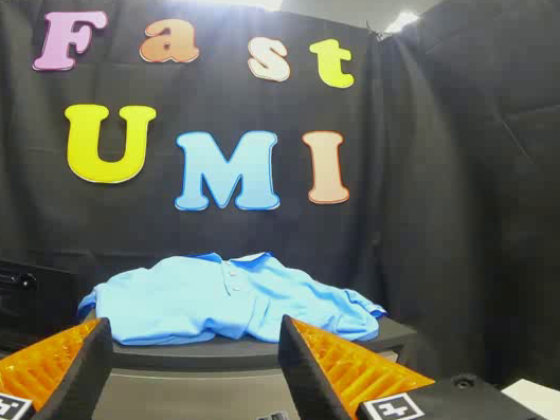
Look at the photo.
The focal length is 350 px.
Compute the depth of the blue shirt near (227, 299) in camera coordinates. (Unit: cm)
42.3
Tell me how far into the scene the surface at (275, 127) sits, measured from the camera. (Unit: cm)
120.8
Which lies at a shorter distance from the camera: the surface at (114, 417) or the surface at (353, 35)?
surface at (114, 417)
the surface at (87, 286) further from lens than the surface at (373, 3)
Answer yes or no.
no
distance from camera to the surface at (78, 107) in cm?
100.8
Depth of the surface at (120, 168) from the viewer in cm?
106.3
